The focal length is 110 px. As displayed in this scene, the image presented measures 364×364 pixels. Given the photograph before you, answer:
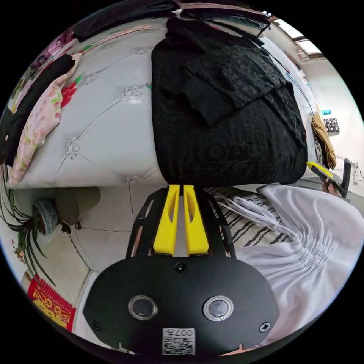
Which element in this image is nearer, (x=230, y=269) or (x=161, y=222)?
(x=230, y=269)

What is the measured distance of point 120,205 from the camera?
32.46 inches

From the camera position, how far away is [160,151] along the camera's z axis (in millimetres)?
125

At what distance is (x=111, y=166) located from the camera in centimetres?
12.0

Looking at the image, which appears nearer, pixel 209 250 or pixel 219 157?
pixel 209 250

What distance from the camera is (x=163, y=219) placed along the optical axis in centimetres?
7.9

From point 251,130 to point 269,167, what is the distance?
83 millimetres

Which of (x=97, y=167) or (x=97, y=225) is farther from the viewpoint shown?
(x=97, y=225)

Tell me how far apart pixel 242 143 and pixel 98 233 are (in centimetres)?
126.1

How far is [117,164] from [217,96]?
0.169 metres

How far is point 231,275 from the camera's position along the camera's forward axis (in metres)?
0.040

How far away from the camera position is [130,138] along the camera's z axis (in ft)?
0.376

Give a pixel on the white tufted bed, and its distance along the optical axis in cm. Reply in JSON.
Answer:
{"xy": [110, 125], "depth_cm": 10.4}

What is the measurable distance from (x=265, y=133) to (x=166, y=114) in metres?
0.182

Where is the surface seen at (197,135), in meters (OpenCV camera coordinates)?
(0.019, -0.063, 0.128)

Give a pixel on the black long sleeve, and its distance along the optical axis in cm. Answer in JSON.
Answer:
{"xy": [227, 125], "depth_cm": 13.4}

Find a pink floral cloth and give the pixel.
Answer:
[38,125]

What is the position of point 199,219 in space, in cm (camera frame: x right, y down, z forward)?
(1.3, 2.7, 7.9)

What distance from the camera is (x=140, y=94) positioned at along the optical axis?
0.107m

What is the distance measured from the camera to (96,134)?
0.102 metres
